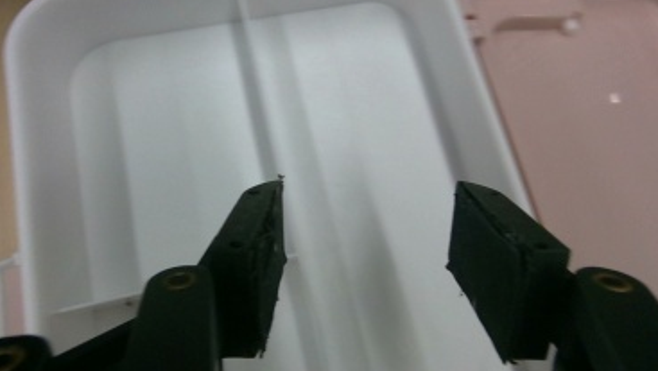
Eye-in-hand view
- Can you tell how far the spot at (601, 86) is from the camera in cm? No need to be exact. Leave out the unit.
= 20
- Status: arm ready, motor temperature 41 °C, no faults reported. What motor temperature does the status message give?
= 41 °C
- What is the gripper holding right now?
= The gripper isn't holding anything.
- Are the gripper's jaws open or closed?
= They are open.
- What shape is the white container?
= It is a rectangle with rounded corners.
